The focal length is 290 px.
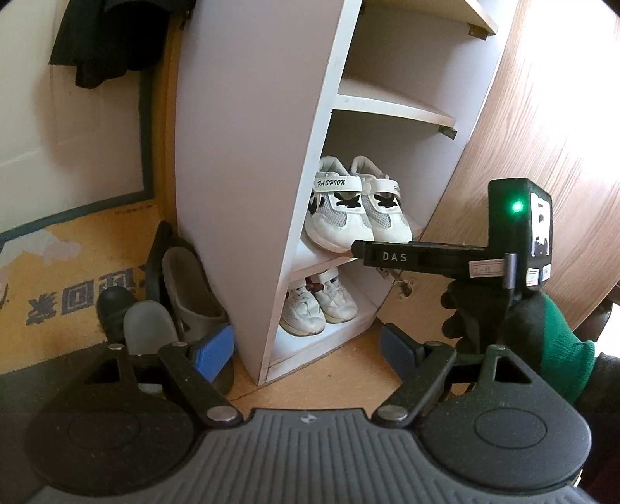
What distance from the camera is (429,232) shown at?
42.6cm

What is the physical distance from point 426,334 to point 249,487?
513 mm

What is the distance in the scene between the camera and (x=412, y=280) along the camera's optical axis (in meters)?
0.483

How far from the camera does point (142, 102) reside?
59.8 centimetres

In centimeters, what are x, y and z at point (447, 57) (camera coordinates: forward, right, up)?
(30.1, 19.5, 28.3)

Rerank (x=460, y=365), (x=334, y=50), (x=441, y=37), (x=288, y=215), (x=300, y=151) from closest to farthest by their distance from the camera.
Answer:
(x=460, y=365) → (x=334, y=50) → (x=300, y=151) → (x=288, y=215) → (x=441, y=37)

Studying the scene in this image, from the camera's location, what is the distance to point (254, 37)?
21.5 centimetres

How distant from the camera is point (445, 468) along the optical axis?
40mm

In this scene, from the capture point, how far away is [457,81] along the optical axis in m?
0.305

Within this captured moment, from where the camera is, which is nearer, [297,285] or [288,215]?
[288,215]

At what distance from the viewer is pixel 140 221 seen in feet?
2.327

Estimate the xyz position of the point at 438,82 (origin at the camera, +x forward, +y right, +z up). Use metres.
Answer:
(0.330, 0.184, 0.252)

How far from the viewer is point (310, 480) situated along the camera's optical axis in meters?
0.040

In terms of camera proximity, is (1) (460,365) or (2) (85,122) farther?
(2) (85,122)

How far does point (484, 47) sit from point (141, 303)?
633 mm

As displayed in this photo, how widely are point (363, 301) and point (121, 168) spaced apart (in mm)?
751

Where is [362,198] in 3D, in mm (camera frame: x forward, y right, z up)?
(342, 64, 73)

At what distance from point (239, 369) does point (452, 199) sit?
0.460m

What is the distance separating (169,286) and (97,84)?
0.425m

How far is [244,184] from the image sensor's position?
0.301 metres

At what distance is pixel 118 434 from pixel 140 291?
0.605m

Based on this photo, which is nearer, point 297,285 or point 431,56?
point 431,56

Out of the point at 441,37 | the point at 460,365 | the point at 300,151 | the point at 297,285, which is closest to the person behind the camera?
the point at 460,365
